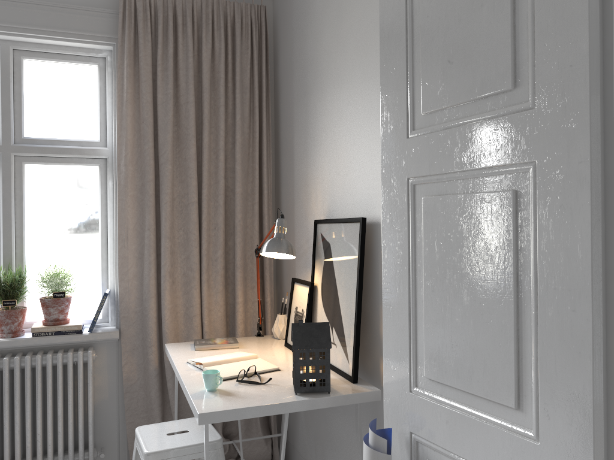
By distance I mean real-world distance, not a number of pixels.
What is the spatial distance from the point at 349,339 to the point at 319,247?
1.63ft

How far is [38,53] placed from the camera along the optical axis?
9.29ft

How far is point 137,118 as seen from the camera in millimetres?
2837

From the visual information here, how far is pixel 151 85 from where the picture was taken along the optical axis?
282 centimetres

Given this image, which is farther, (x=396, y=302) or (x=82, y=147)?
(x=82, y=147)

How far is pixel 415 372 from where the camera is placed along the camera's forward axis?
1488mm

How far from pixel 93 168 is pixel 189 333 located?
1.06 m

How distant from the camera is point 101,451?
280 centimetres

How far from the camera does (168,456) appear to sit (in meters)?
1.99

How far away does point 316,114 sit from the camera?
8.31 ft

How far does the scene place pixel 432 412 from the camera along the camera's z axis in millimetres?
1424

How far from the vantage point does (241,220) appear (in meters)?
2.94

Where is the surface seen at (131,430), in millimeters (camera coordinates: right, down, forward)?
(-935, 1075, 2825)

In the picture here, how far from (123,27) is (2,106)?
746mm

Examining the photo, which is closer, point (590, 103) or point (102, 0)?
point (590, 103)

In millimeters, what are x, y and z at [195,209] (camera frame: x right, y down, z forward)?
(-605, -102, 2876)

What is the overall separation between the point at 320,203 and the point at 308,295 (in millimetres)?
441

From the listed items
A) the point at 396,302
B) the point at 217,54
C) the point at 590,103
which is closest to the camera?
the point at 590,103

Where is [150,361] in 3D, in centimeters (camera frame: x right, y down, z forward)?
(-82, 70, 279)

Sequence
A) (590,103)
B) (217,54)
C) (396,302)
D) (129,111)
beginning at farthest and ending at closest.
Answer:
(217,54) → (129,111) → (396,302) → (590,103)

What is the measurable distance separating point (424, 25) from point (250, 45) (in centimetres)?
179

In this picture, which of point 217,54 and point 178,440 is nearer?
point 178,440

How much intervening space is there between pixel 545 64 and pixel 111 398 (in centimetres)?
266
